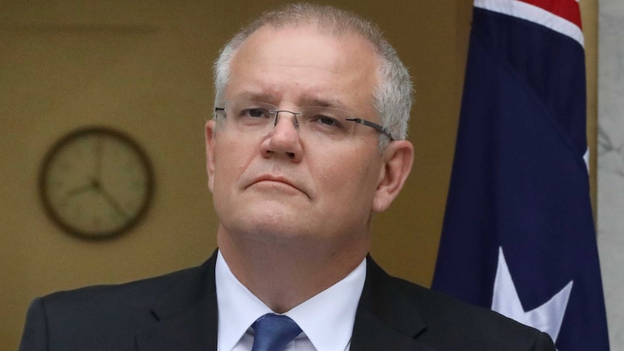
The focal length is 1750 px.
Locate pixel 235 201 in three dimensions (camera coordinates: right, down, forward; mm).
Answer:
(-163, 56, 3729)

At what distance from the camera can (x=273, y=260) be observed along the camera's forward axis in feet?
12.5

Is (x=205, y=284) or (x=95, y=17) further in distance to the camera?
(x=95, y=17)

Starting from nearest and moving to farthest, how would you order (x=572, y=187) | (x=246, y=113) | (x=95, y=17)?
(x=246, y=113) → (x=572, y=187) → (x=95, y=17)

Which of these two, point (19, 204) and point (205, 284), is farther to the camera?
point (19, 204)

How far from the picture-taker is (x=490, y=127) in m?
5.73

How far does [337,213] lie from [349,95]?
0.93 feet

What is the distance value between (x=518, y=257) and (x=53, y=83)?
4742mm

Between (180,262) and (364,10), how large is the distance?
1747 millimetres

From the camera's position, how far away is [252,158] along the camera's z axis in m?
3.73

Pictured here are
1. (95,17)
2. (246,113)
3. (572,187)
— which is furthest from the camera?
(95,17)

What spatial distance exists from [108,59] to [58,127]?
48cm

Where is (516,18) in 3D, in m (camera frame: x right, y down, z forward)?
(0.66, -0.51, 5.66)

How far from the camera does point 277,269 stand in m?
3.85

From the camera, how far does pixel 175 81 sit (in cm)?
976

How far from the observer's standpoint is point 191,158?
32.2ft

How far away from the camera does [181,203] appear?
981 centimetres

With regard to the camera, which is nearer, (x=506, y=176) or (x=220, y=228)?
(x=220, y=228)

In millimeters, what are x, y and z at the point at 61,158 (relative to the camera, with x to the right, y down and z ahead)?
(-1415, -98, 9859)

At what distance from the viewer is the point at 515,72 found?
5641 mm

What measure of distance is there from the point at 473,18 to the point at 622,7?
3.65 ft

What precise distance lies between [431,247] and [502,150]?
12.0ft

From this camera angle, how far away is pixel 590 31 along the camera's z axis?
5.82 m
